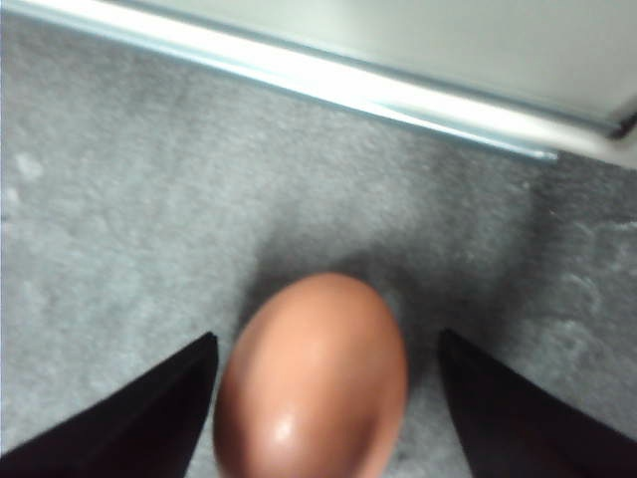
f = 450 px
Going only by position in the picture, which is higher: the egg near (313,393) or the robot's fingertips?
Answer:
The robot's fingertips
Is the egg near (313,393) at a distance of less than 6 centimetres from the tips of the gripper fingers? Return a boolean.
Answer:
True
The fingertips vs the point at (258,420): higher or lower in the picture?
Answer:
Higher
